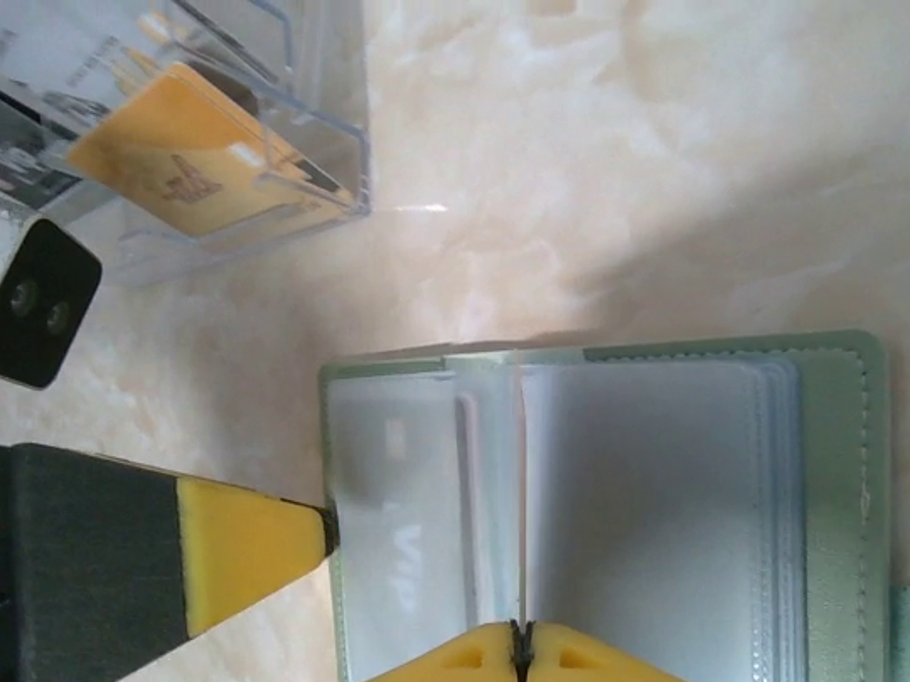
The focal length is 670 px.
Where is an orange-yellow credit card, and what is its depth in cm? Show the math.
Location: (181, 150)
Edge pixels: (121, 108), (282, 232)
Span in pixels = sqrt((282 - 121)^2 + (232 - 108)^2) = 203 px
Physical span: about 5.8 cm
Distance = focal length * physical span / span in pixels = 670 * 5.8 / 203 = 19.1 cm
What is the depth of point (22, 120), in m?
0.219
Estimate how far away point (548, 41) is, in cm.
14.5
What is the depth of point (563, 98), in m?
0.144
